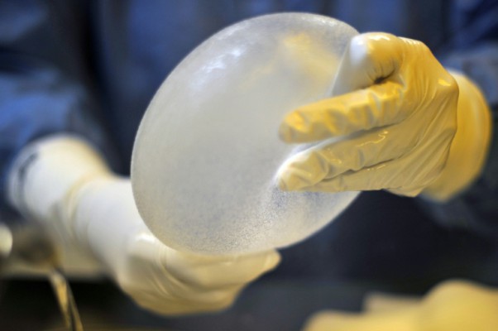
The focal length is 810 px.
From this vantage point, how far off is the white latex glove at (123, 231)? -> ~53.3cm.
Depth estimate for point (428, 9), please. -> ~69.5cm.
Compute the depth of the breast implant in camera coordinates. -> ~40.6cm.
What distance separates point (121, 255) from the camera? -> ~53.2cm.
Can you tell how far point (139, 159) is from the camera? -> ~41.7cm.
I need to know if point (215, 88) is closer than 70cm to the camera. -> Yes.
